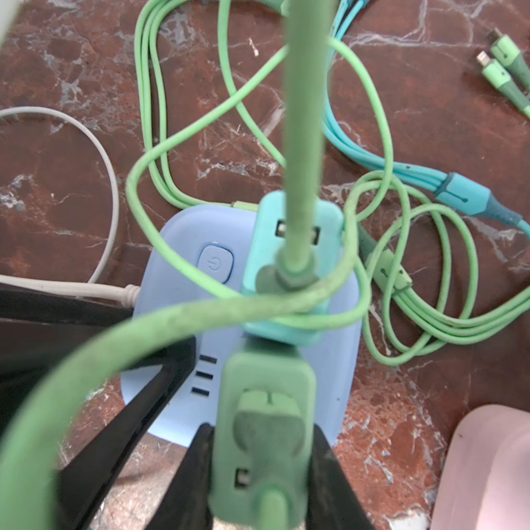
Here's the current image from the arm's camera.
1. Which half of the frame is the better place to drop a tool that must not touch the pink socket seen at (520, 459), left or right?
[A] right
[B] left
[B] left
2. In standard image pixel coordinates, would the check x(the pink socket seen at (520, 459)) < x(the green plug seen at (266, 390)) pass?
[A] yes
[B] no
[B] no
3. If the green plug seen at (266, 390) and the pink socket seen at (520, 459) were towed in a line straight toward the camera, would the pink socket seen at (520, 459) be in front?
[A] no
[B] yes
[A] no
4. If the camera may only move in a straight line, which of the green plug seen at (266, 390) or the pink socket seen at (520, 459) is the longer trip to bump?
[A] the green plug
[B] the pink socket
[B] the pink socket
